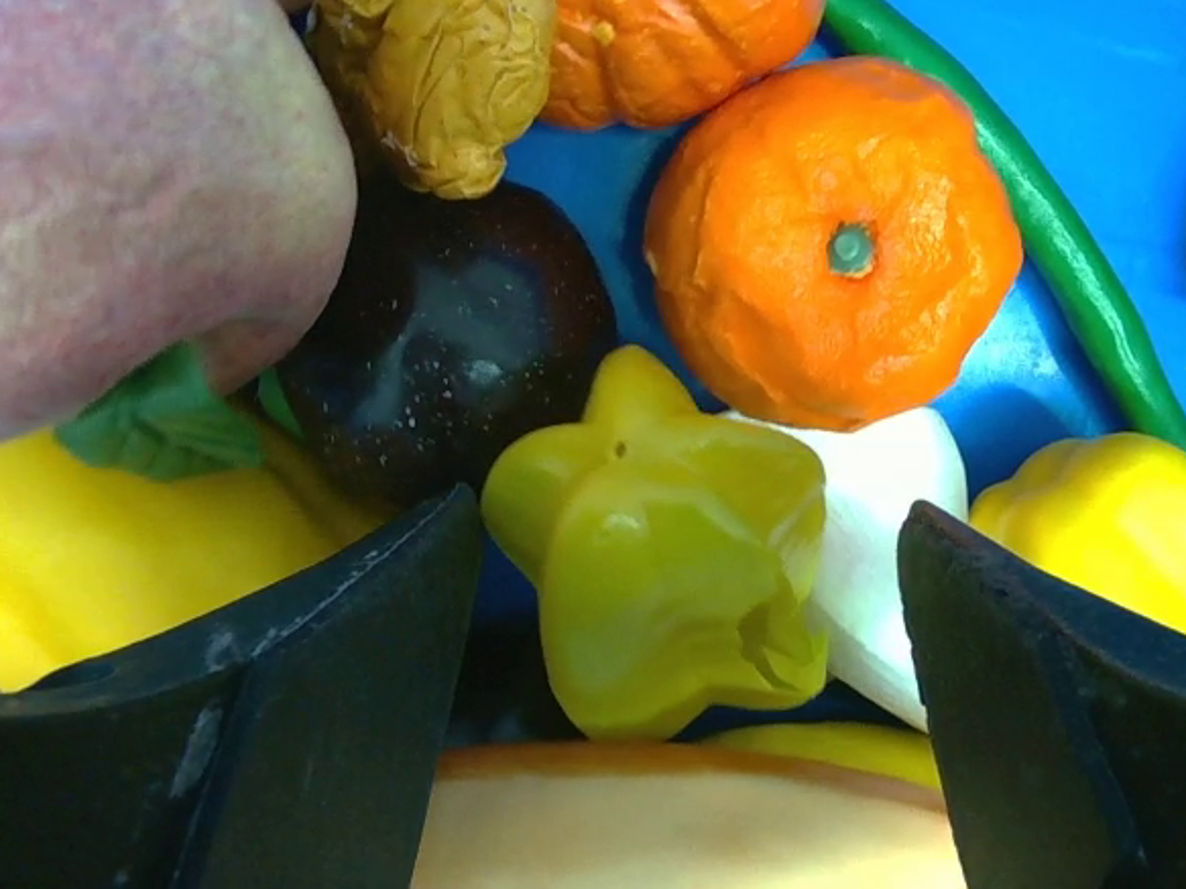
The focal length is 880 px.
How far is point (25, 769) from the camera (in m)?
0.050
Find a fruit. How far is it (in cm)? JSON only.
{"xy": [835, 255], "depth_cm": 14.9}
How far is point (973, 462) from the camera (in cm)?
21.0
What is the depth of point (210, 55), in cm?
9.9
